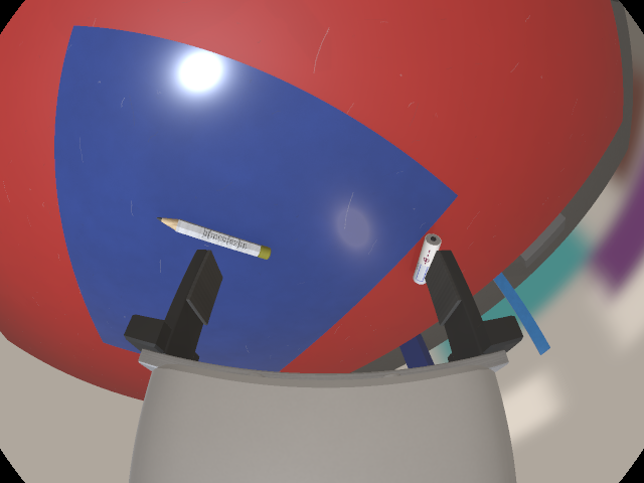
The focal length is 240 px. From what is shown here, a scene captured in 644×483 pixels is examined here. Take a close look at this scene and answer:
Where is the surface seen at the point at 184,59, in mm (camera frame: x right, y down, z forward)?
(-80, -105, 93)

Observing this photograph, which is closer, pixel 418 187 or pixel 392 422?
pixel 392 422

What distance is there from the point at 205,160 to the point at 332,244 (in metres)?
0.128

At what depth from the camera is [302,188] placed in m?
0.172

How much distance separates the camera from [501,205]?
9.15 inches

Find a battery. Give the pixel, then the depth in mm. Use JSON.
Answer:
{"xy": [426, 257], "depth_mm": 235}

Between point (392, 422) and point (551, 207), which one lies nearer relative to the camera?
point (392, 422)

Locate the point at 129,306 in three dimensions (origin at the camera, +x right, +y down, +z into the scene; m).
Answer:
(-0.238, 0.080, 0.219)

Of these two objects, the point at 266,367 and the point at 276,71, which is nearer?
the point at 276,71

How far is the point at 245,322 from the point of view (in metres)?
0.277

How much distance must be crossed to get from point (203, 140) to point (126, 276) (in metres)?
0.174

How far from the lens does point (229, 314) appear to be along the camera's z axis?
0.260 metres

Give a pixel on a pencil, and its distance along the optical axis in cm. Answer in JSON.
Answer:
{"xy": [217, 237], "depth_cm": 17.4}

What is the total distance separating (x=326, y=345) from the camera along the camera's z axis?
373 millimetres

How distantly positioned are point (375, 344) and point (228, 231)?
36.1 cm

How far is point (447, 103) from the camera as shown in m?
0.143

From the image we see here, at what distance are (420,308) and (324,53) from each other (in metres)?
0.364

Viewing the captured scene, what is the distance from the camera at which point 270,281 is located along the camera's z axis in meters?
0.233

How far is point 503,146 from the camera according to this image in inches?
6.91
